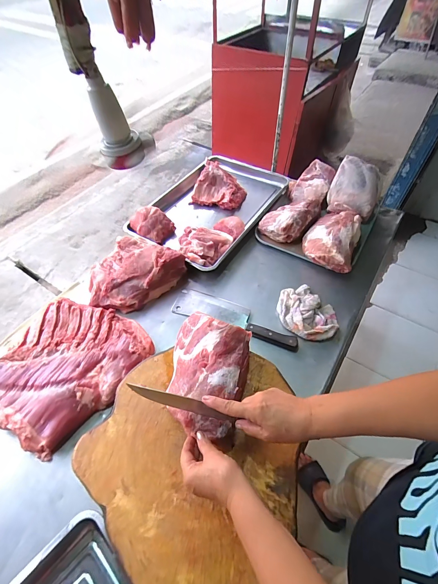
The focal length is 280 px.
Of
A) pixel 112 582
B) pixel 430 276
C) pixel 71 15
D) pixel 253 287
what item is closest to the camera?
pixel 71 15

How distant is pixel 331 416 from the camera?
0.386m

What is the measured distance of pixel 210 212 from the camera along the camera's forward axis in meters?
1.109

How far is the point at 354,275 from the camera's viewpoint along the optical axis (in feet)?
2.842

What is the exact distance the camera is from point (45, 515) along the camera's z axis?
53.0 centimetres

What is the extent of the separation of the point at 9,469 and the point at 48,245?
1.916 meters

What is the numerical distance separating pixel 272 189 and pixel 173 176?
173.9cm

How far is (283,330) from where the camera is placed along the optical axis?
0.756 meters

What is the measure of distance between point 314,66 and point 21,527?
2305 mm

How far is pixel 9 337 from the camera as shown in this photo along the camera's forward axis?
764mm

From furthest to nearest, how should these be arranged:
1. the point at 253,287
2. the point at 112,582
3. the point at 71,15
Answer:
the point at 253,287, the point at 112,582, the point at 71,15

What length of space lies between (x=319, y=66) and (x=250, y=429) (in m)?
2.180

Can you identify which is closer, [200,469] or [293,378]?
[200,469]

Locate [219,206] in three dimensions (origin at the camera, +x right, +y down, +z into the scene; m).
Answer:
(0.001, -0.333, 1.088)

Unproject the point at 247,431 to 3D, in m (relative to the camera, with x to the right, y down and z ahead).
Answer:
(0.044, 0.215, 0.434)

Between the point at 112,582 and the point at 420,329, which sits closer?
the point at 112,582

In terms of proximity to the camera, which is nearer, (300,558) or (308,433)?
(300,558)

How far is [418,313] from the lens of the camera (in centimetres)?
157.3

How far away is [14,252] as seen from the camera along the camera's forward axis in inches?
80.45

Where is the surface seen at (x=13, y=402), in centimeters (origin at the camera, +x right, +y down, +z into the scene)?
(-45.1, 24.3, 61.7)

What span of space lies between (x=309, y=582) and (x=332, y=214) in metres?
0.912

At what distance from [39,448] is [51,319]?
30.4 centimetres

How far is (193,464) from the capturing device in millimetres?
417
